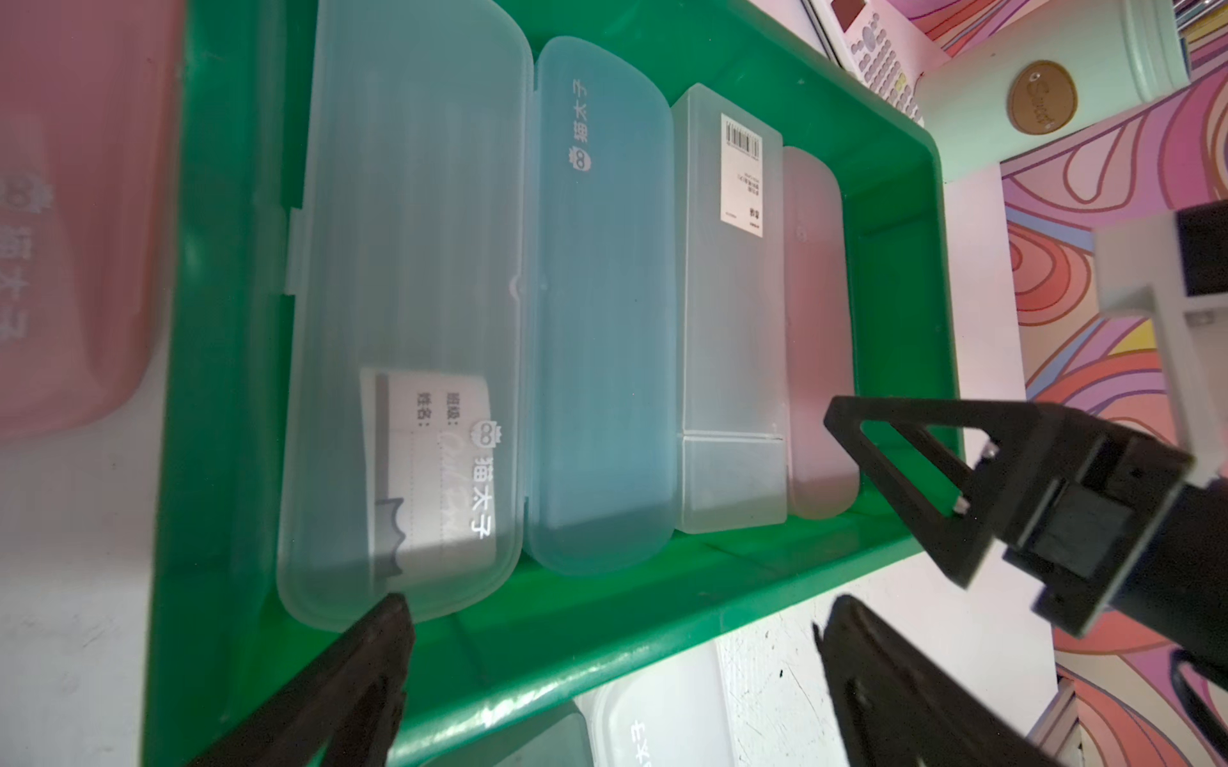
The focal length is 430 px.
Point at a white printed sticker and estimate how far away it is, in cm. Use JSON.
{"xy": [739, 142], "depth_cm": 22.9}
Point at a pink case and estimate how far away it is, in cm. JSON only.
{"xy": [825, 477], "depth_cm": 25.7}
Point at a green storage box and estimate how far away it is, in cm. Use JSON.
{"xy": [744, 579], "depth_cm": 17.7}
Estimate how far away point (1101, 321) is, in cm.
52.0
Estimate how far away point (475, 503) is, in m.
0.143
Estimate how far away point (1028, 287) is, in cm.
57.6
